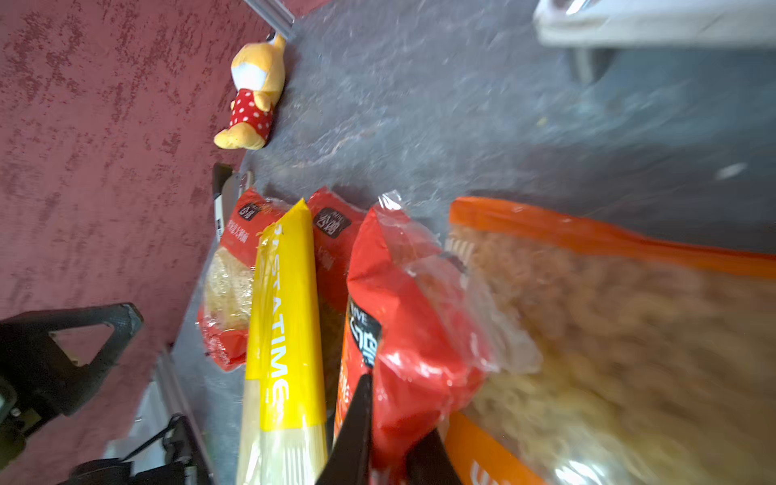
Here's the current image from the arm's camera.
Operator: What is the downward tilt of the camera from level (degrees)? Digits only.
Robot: 50
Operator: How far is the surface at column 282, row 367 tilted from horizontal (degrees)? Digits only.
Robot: 4
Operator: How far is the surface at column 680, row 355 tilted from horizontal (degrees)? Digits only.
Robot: 6
